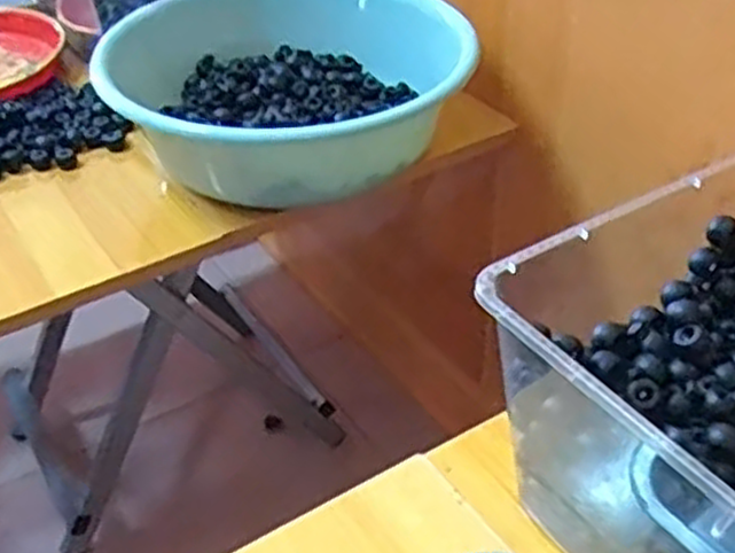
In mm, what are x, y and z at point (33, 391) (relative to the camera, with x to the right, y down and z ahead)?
(-437, 151, 1148)

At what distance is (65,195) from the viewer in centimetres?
77.2

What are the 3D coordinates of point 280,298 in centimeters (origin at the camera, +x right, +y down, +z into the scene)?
(-15.0, 3.9, 151.0)

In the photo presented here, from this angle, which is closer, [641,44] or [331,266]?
[641,44]

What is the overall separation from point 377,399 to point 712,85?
38.28 inches

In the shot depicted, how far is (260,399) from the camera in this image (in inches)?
51.43

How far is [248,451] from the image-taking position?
55.31 inches

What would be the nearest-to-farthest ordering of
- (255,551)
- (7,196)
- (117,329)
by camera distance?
1. (255,551)
2. (7,196)
3. (117,329)

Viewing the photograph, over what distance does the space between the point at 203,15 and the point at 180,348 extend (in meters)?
0.551

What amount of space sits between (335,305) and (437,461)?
104.1 centimetres

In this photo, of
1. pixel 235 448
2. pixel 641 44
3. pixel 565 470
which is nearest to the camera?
pixel 565 470

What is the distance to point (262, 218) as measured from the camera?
0.683 metres

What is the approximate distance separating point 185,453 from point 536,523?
1.024 m

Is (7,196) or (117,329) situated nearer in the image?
(7,196)

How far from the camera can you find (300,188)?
2.175 ft

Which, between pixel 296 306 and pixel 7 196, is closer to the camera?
pixel 7 196

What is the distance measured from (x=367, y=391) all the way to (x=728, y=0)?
3.332ft

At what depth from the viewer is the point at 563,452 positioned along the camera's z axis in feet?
1.336

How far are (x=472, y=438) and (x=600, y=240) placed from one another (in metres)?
0.249

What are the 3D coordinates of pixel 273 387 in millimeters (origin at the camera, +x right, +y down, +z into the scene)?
(-140, 165, 1302)

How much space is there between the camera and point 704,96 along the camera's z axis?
24.65 inches

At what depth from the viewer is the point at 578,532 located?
0.416m

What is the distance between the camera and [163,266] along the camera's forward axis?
66.6cm
